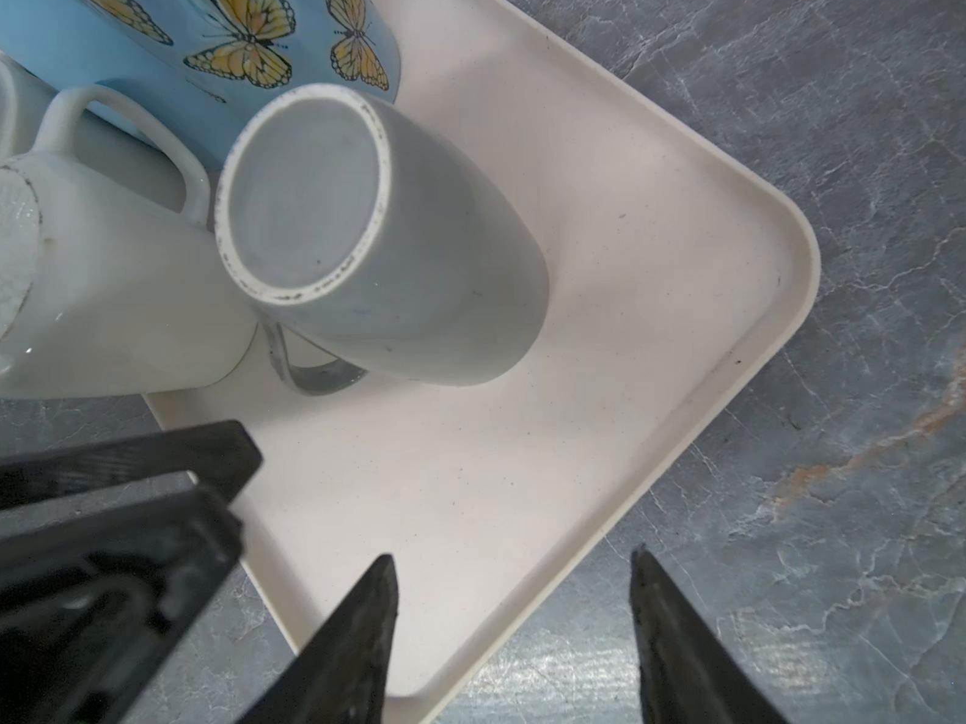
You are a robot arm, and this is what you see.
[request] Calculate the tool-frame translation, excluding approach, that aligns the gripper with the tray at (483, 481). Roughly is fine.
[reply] Left 1 cm, down 4 cm.
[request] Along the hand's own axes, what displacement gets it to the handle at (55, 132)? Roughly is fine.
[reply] Left 19 cm, up 9 cm, forward 12 cm.
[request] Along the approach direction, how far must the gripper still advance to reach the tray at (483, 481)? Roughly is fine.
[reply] 7 cm.
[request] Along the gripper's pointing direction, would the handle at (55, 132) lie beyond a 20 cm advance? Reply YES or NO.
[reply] NO.
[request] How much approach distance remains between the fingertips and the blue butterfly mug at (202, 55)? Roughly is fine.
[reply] 12 cm.
